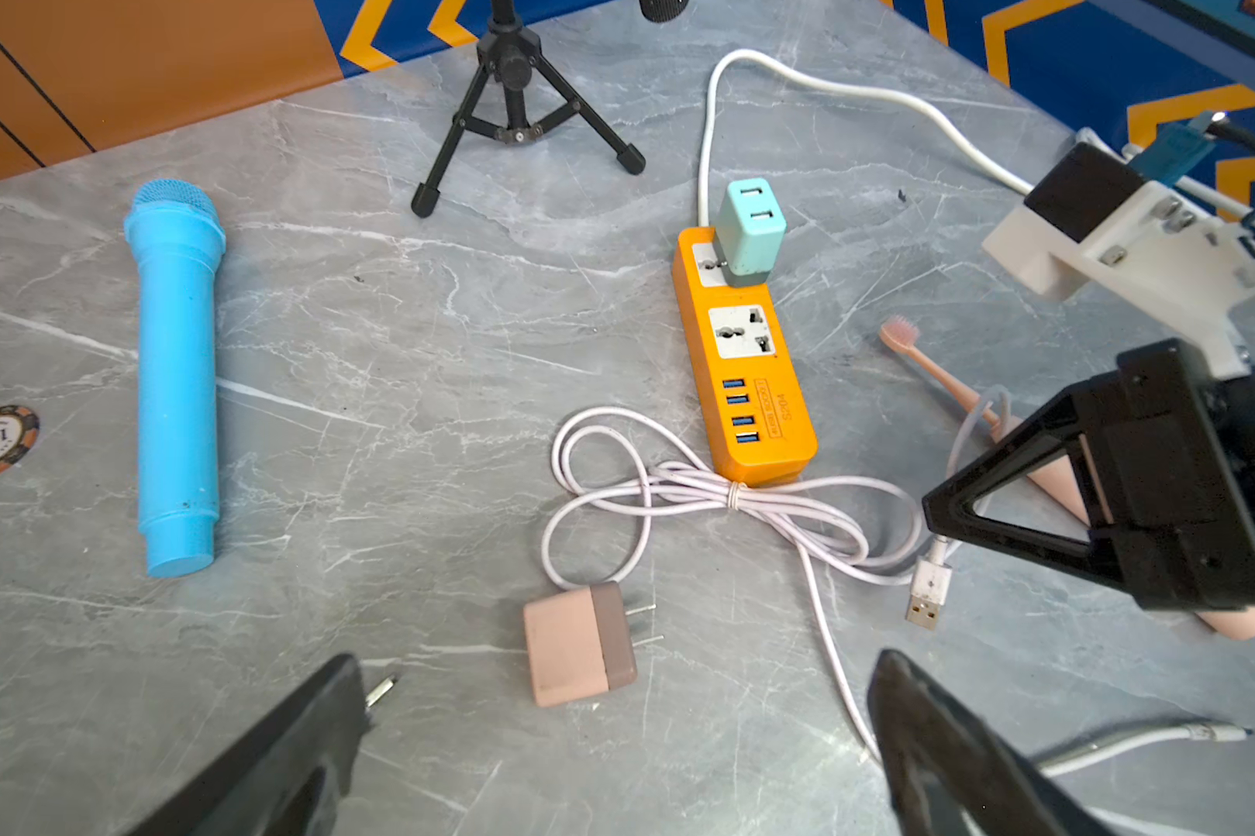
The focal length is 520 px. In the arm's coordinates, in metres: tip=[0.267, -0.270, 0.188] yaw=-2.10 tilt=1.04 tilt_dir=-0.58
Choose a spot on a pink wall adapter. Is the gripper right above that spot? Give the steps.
Pink wall adapter: pixel (576, 648)
Spot straight below the gripper: (594, 714)
Error right in the image ~ -0.009 m
Error up in the image ~ 0.023 m
Image right, in the arm's axes = (cos(yaw), sin(yaw)) = (cos(-2.10), sin(-2.10)) = (-0.505, -0.863)
Image up, in the arm's axes = (-sin(yaw), cos(yaw)) = (0.863, -0.505)
Move = error right * image right + error up * image up = -0.009 * (-0.505, -0.863) + 0.023 * (0.863, -0.505) = (0.024, -0.004) m
New position = tip + move = (0.267, -0.270) + (0.024, -0.004) = (0.291, -0.274) m
Distance to move = sqrt(0.024**2 + (-0.004)**2) = 0.024 m
Lined up (within 0.02 m)? 0.024 >= 0.02, so no
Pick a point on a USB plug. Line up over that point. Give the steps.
USB plug: pixel (930, 593)
Spot straight below the gripper: (594, 714)
Error right in the image ~ 0.154 m
Error up in the image ~ 0.042 m
Image right, in the arm's axes = (cos(yaw), sin(yaw)) = (cos(-2.10), sin(-2.10)) = (-0.505, -0.863)
Image up, in the arm's axes = (-sin(yaw), cos(yaw)) = (0.863, -0.505)
Move = error right * image right + error up * image up = 0.154 * (-0.505, -0.863) + 0.042 * (0.863, -0.505) = (-0.042, -0.154) m
New position = tip + move = (0.267, -0.270) + (-0.042, -0.154) = (0.225, -0.424) m
Distance to move = sqrt((-0.042)**2 + (-0.154)**2) = 0.160 m
Already lined up (within 0.02 m)? 0.160 >= 0.02, so no
